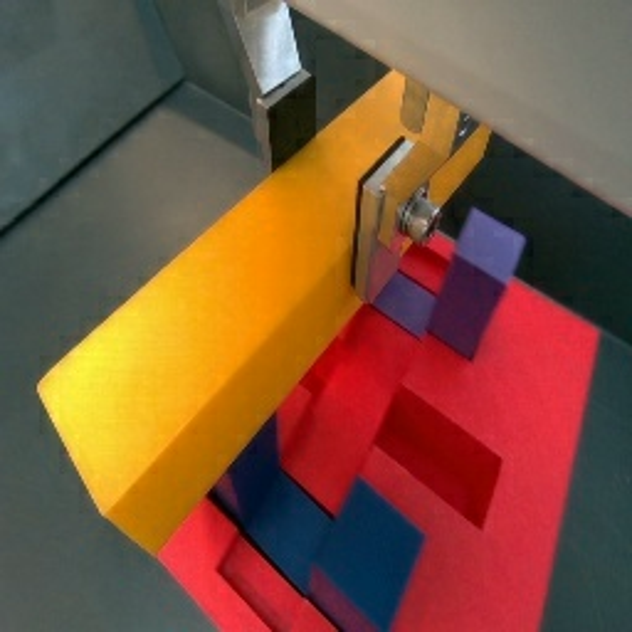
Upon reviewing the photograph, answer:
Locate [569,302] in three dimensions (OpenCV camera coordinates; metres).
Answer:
(0.216, -0.008, 0.317)

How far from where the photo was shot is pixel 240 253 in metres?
0.118

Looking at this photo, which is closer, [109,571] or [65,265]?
[109,571]

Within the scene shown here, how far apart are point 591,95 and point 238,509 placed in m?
0.173

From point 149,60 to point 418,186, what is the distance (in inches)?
16.89

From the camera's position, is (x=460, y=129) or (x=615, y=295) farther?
(x=615, y=295)

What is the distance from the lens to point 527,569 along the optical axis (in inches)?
7.22

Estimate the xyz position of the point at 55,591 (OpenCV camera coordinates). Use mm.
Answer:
(-150, 122, 226)

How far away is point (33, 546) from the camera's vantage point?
0.773ft

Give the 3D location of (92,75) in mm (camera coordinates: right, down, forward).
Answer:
(-223, -186, 393)

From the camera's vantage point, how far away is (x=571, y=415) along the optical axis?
218 millimetres

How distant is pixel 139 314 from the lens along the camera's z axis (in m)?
0.107

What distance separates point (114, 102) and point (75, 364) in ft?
1.254

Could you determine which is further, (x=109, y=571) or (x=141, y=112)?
(x=141, y=112)

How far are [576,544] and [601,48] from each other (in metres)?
0.271

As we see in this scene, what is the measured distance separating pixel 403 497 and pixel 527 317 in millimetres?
127

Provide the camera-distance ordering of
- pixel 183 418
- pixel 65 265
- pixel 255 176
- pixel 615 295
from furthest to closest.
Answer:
pixel 255 176
pixel 65 265
pixel 615 295
pixel 183 418

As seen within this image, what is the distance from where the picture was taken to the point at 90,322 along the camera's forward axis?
30.7 cm

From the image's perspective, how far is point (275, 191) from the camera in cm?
13.1

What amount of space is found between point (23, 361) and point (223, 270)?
26.3 cm

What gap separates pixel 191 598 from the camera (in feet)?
0.739

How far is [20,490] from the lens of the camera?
0.250 metres

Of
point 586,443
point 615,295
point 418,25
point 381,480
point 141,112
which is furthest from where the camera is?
point 141,112
